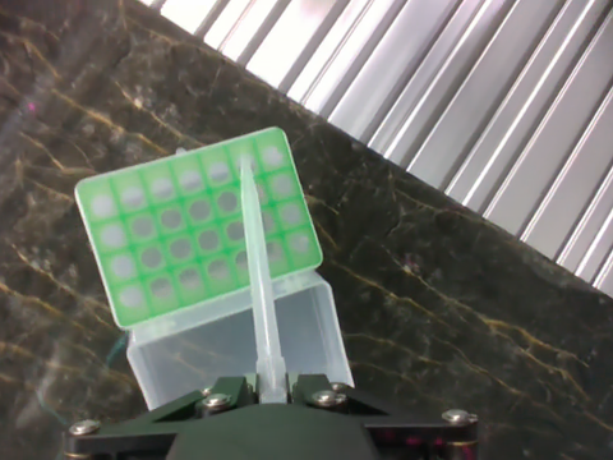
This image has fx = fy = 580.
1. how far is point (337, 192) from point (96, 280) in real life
Somewhere around 205 mm.
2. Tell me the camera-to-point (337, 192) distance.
480 mm from the camera.
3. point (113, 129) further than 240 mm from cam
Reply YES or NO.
YES
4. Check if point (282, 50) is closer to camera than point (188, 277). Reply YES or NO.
NO
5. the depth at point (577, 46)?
528 mm or so.
